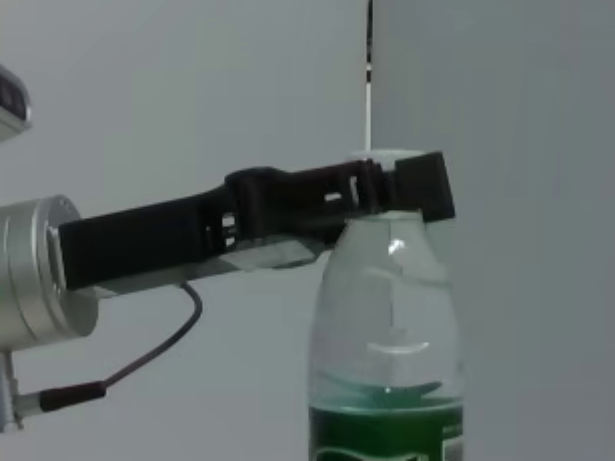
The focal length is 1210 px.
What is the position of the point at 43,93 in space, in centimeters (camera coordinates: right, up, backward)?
(-18.3, 9.5, -84.1)

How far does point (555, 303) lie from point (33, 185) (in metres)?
0.361

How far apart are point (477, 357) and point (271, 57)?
0.274 metres

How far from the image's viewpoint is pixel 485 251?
0.814 metres

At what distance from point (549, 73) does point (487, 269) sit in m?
0.140

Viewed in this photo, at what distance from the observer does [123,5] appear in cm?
86.4

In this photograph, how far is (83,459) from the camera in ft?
2.800

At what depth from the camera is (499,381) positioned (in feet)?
2.623

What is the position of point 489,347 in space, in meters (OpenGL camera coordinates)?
(0.121, -0.078, -0.809)

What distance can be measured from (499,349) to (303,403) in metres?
0.184

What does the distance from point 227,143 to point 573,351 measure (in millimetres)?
304

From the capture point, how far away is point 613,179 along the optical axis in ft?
2.319

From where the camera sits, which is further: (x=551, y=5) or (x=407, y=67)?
(x=407, y=67)

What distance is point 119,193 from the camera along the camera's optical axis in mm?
863

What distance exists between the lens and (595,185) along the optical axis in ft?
2.364

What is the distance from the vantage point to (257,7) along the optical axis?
2.969 feet

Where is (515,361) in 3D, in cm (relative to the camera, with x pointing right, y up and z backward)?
(13.4, -8.5, -78.5)

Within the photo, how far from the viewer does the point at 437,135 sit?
2.832 ft

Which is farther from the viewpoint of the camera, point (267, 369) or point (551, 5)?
point (267, 369)

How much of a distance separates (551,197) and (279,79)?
0.252m

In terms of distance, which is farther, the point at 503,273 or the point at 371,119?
the point at 371,119
